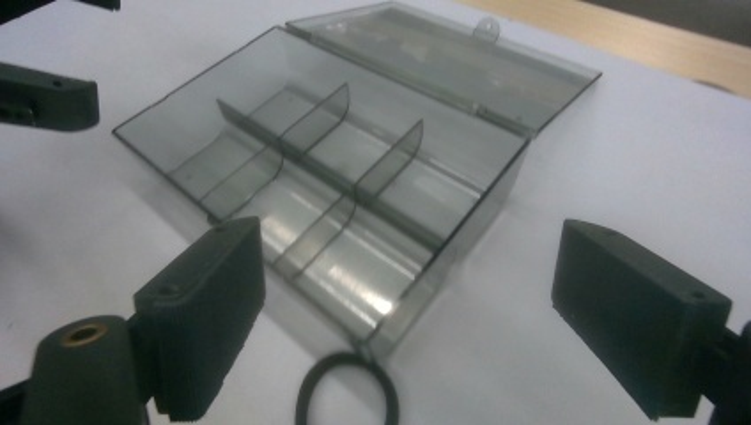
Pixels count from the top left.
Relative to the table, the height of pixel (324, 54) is 1.6 inches.
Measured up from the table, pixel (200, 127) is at 0.7 inches.
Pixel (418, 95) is 1.6 inches above the table.
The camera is 7.1 inches above the table.
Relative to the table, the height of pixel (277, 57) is 1.1 inches.
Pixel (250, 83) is 0.9 inches above the table.
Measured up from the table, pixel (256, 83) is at 0.7 inches.
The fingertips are 3.3 inches off the table.
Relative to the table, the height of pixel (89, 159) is 0.0 inches.
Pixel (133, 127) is 1.7 inches above the table.
